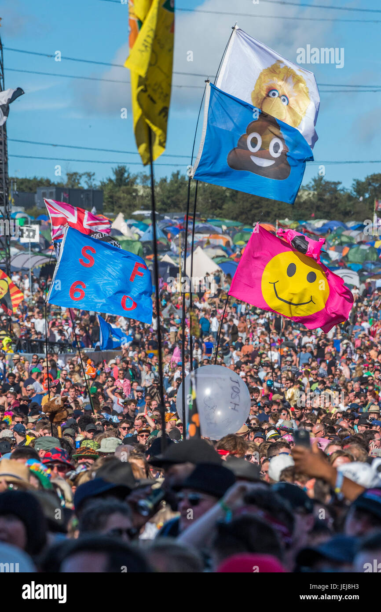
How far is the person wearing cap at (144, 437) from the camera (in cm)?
931.2
